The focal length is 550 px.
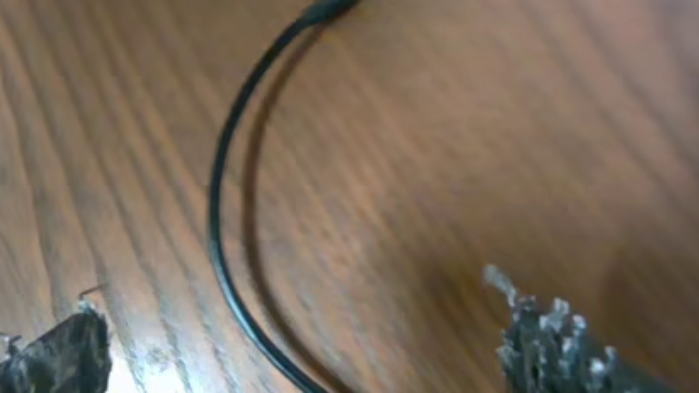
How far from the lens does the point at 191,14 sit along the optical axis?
0.207 meters

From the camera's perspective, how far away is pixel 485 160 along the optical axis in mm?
189

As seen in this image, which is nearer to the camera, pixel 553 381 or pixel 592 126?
pixel 553 381

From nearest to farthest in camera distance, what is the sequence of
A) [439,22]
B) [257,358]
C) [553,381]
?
[553,381] < [257,358] < [439,22]

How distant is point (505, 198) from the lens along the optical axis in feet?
0.612

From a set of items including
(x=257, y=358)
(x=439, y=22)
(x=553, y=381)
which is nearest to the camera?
(x=553, y=381)

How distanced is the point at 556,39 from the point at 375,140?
7.2 centimetres

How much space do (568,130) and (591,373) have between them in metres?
0.126

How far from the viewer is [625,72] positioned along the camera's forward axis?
193mm

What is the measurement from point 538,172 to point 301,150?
7.9cm

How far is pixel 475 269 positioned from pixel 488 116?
2.04 inches

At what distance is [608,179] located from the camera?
18.6 centimetres

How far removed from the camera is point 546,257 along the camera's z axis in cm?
18.2

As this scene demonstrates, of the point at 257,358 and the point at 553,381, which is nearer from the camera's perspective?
the point at 553,381

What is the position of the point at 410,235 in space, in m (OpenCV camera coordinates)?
(0.019, 0.013, 0.186)

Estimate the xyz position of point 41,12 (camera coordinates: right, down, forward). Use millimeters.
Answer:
(-127, -76, 211)

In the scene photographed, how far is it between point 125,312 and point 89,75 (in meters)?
0.092

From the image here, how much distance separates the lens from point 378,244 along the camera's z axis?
0.609 feet

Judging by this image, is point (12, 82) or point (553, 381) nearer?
point (553, 381)

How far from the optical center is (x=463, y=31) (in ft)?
0.653

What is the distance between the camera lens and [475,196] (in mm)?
187

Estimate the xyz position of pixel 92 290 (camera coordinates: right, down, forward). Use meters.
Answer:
(-0.090, 0.033, 0.187)

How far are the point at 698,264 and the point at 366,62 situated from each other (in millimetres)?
122
